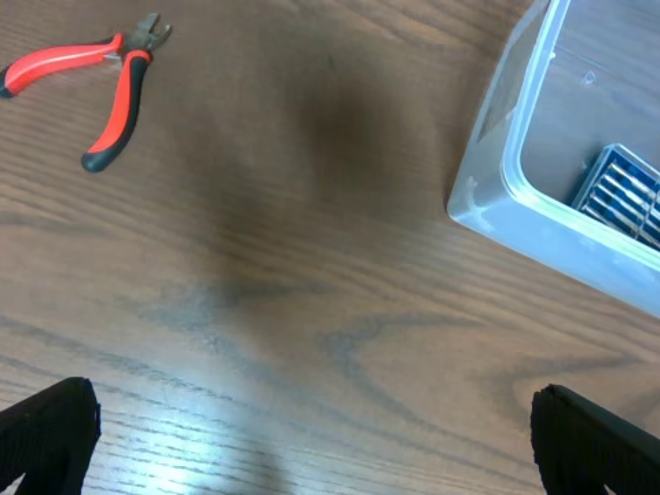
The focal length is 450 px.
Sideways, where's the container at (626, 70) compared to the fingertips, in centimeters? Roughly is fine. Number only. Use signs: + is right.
23
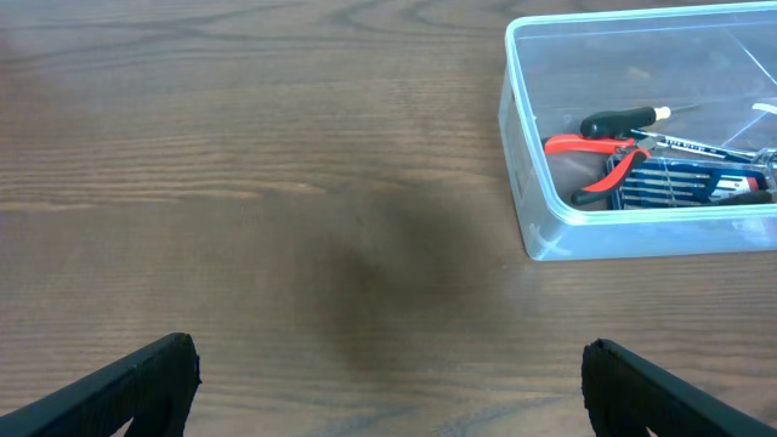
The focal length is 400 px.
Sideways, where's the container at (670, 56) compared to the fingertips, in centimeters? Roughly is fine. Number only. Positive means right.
25
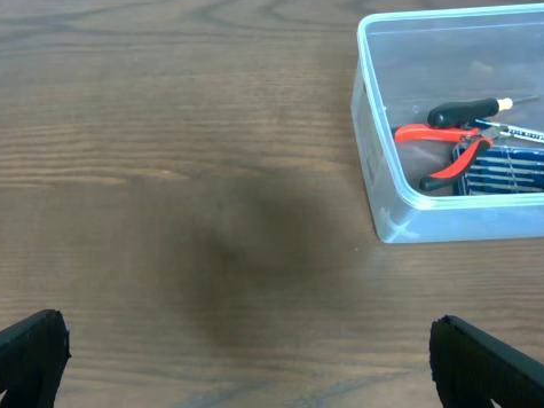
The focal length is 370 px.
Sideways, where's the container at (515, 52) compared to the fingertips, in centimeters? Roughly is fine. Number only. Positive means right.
25
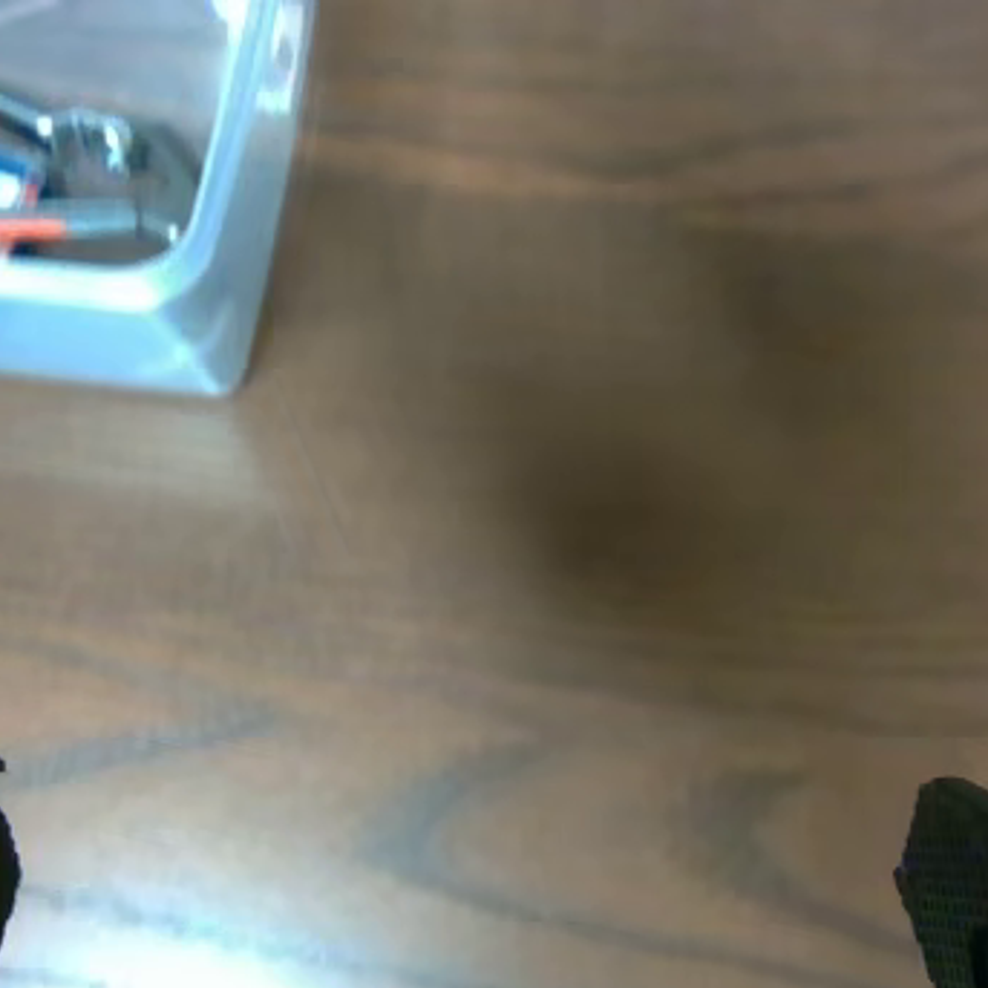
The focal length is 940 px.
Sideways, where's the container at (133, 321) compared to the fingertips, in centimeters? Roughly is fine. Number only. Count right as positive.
-8
